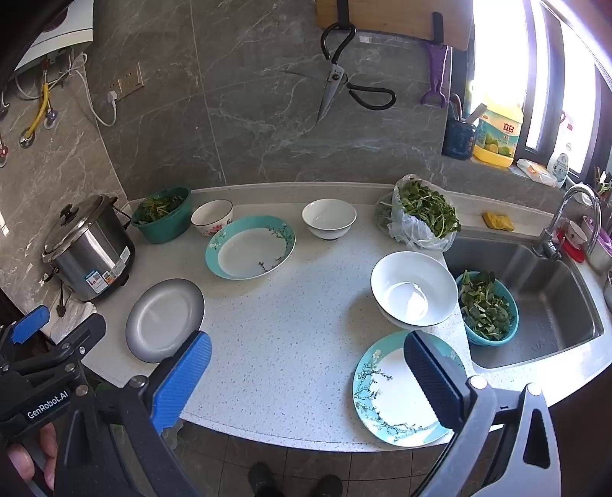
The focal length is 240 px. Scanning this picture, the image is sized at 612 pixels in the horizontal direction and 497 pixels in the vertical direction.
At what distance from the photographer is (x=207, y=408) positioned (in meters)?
0.29

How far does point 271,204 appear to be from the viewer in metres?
0.66

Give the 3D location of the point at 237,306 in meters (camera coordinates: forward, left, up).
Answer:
(0.427, 0.130, -0.081)

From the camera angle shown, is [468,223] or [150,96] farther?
[468,223]

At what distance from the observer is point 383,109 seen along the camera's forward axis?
0.43 m

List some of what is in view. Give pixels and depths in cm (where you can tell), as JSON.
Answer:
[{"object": "sink", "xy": [542, 301]}, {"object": "flower-patterned bowl", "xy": [211, 217]}, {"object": "teal colander", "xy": [488, 307], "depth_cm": 53.3}, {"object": "grey-rimmed plate", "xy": [164, 319], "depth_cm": 40.8}, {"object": "large white bowl", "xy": [414, 290], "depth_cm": 42.0}, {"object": "small white bowl", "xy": [329, 218], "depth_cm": 58.7}]

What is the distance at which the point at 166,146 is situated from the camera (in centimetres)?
54.1

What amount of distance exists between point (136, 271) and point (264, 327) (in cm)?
42.0

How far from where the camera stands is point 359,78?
386 millimetres

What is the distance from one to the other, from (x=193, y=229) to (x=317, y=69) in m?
0.53

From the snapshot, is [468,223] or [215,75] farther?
[468,223]

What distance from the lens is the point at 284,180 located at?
0.61m

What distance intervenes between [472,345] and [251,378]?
0.56 m

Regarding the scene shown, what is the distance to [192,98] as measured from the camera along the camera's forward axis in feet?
1.43

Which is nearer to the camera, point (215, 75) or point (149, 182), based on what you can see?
point (215, 75)

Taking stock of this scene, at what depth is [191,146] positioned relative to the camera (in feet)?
1.79

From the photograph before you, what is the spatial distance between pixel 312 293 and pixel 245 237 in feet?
0.77

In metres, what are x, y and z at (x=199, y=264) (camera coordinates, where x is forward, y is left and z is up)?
(0.512, 0.253, -0.004)
